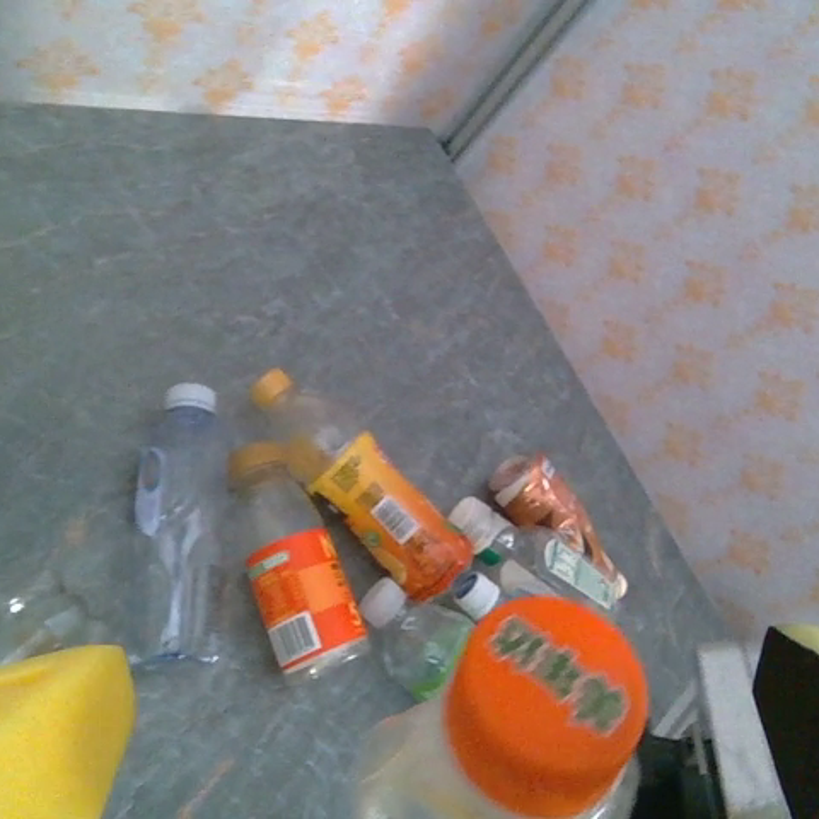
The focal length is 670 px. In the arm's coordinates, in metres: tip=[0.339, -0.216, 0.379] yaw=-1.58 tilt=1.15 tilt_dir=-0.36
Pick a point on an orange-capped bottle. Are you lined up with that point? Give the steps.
Orange-capped bottle: pixel (543, 703)
Going straight down, the gripper lands at: (30, 795)
Error right in the picture ~ 0.022 m
Error up in the picture ~ -0.003 m
Picture right, in the arm's axes = (cos(yaw), sin(yaw)) = (cos(-1.58), sin(-1.58)) = (-0.009, -1.000)
Picture up, in the arm's axes = (-sin(yaw), cos(yaw)) = (1.000, -0.009)
Move = error right * picture right + error up * picture up = 0.022 * (-0.009, -1.000) + (-0.003) * (1.000, -0.009) = (-0.003, -0.022) m
Target = tip + move = (0.339, -0.216) + (-0.003, -0.022) = (0.336, -0.238) m
Distance to move = sqrt((-0.003)**2 + (-0.022)**2) = 0.022 m
Lined up (within 0.02 m)? 0.022 >= 0.02, so no
